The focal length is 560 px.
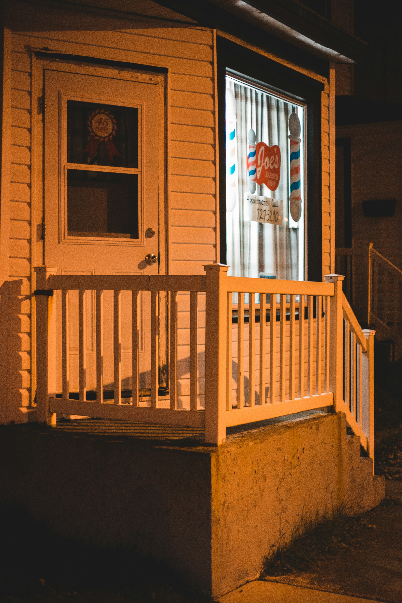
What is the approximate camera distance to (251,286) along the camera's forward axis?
11.1 ft

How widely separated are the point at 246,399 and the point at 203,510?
2.19 m

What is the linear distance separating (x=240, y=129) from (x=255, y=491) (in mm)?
3379

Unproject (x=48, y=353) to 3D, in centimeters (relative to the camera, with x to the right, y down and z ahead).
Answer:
(-101, 35, 370)

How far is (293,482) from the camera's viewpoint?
3.65m

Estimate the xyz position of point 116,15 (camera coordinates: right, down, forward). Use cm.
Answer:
(-66, -223, 435)

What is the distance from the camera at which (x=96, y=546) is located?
3352 millimetres

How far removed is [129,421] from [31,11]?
3.06 meters

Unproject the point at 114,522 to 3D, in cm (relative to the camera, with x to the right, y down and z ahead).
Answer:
(-51, 132, 331)

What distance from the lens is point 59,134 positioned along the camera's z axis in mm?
4152

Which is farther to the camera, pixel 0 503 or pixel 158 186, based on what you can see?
pixel 158 186

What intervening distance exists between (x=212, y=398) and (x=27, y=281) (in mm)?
1756

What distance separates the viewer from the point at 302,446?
3.78 m

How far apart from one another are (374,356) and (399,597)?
443 centimetres

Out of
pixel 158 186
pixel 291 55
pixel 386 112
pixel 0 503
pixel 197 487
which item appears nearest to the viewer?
pixel 197 487

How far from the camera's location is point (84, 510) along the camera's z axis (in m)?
3.43

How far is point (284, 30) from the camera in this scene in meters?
5.15

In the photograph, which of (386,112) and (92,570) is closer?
(92,570)

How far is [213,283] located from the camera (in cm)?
315

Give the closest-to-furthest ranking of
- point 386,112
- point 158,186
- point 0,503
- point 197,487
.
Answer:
1. point 197,487
2. point 0,503
3. point 158,186
4. point 386,112

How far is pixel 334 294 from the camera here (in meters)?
4.26

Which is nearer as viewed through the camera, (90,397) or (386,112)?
(90,397)

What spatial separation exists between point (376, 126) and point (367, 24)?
424 cm
